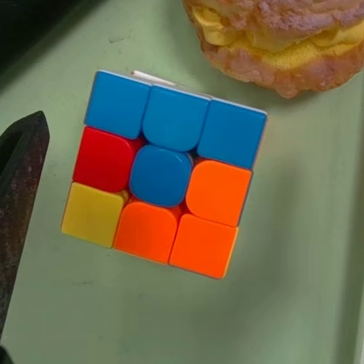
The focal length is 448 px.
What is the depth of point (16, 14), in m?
0.16
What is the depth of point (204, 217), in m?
0.14
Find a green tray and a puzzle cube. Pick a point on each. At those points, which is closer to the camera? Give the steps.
Green tray: at (293, 307), depth ~ 19.7 cm
Puzzle cube: at (164, 171), depth ~ 14.1 cm
Depths: 14.1 < 19.7
Closer: puzzle cube
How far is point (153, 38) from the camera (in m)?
0.19
